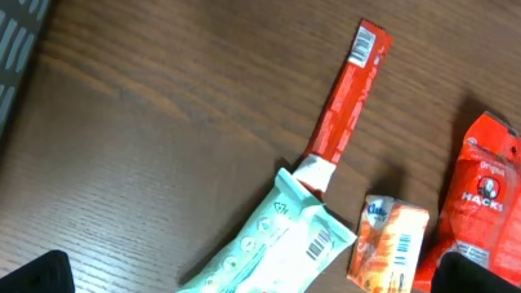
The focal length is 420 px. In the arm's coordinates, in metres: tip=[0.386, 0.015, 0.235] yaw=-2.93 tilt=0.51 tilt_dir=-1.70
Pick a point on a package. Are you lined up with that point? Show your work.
Package: at (499, 195)
Where the gripper would land: (191, 176)
Error right in the image ≈ 0.241 m
Error up in the image ≈ -0.012 m
Image right, in the arm's axes = (cos(yaw), sin(yaw)) = (cos(-2.93), sin(-2.93)) = (-0.978, -0.210)
Image up, in the arm's axes = (-sin(yaw), cos(yaw)) = (0.210, -0.978)
Move = error right × image right + error up × image up = 0.241 × (-0.978, -0.210) + (-0.012) × (0.210, -0.978) = (-0.238, -0.039) m
Goal = tip + move = (0.386, 0.015) + (-0.238, -0.039) = (0.148, -0.024) m
Distance to move = √((-0.238)² + (-0.039)²) = 0.241 m
Lined up (within 0.02 m)? 0.241 ≥ 0.02, so no
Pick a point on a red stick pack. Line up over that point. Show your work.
Red stick pack: at (373, 41)
Where the gripper would land: (191, 176)
Error right in the image ≈ 0.150 m
Error up in the image ≈ 0.114 m
Image right, in the arm's axes = (cos(yaw), sin(yaw)) = (cos(-2.93), sin(-2.93)) = (-0.978, -0.210)
Image up, in the arm's axes = (-sin(yaw), cos(yaw)) = (0.210, -0.978)
Move = error right × image right + error up × image up = 0.150 × (-0.978, -0.210) + 0.114 × (0.210, -0.978) = (-0.123, -0.143) m
Goal = tip + move = (0.386, 0.015) + (-0.123, -0.143) = (0.263, -0.128) m
Distance to move = √((-0.123)² + (-0.143)²) = 0.189 m
Already lined up (within 0.02 m)? 0.189 ≥ 0.02, so no
